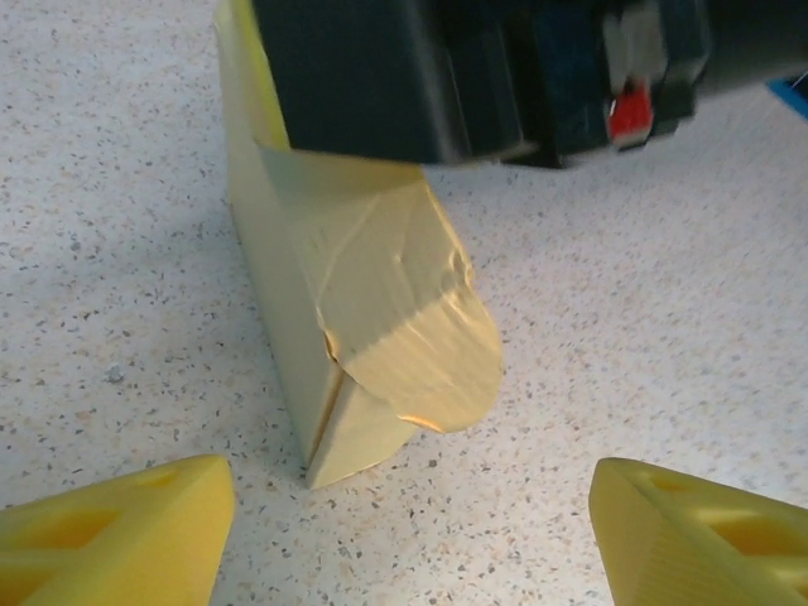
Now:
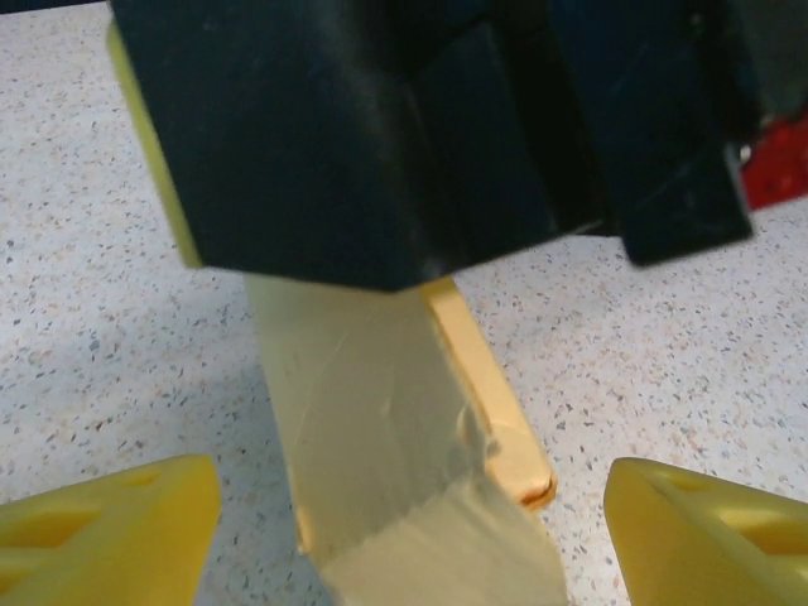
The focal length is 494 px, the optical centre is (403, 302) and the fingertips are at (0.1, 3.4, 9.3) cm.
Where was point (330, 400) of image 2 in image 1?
[356, 260]
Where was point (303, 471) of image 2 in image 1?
[329, 307]
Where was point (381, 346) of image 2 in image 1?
[398, 222]
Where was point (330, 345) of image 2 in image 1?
[351, 224]
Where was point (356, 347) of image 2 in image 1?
[373, 224]
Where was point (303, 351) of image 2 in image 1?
[332, 230]
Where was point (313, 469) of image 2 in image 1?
[342, 305]
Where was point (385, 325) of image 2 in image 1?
[401, 209]
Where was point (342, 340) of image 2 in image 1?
[361, 220]
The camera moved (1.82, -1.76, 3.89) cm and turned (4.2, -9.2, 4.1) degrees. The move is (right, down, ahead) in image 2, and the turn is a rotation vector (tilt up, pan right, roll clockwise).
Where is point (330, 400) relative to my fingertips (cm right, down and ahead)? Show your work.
Match in image 1: (356, 260)
Lens distortion: small
With the camera's turn undone = (356, 260) rotated by (-4.2, 9.2, -4.1) degrees = (434, 297)
Parallax in x = 434 - 330 = 104 px
Pixels from centre = 434 - 403 = 31 px
Depth = (focal length · move right - pixels from centre · move ahead) / parallax = (494 · 1.82 - 31 · 3.89) / 104 = (899.08 - 120.59) / 104 = 778.49 / 104 = 7.5 cm
Right of the camera = (x - centre x) · depth / focal length = (330 - 403) · 7.5 / 494 = -1.1 cm
Down from the camera = (y - centre y) · depth / focal length = (400 - 302) · 7.5 / 494 = 1.5 cm
Offset = (right, down, depth) - fingertips = (-1.1, 1.5, 7.5) - (0.1, 3.4, 9.3) = (-1.2, -1.9, -1.8) cm
Would the fingertips close on that exact spot? no
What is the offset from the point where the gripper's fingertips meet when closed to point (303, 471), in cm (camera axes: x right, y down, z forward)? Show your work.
Match in image 1: (329, 307)
Lens distortion: small
With the camera's turn undone = (329, 307) rotated by (-4.2, 9.2, -4.1) degrees = (411, 346)
Parallax in y = 346 - 471 = -125 px
Pixels from centre = 346 - 302 = 44 px
Depth = (focal length · move down - pixels from centre · move ahead) / parallax = (494 · (-1.76) - 44 · 3.89) / (-125) = (-869.44 - 171.16) / (-125) = -1040.6 / (-125) = 8.3 cm
Right of the camera = (x - centre x) · depth / focal length = (303 - 403) · 8.3 / 494 = -1.7 cm
Down from the camera = (y - centre y) · depth / focal length = (471 - 302) · 8.3 / 494 = 2.8 cm
Offset = (right, down, depth) - fingertips = (-1.7, 2.8, 8.3) - (0.1, 3.4, 9.3) = (-1.8, -0.6, -1.0) cm
Would the fingertips close on that exact spot? yes
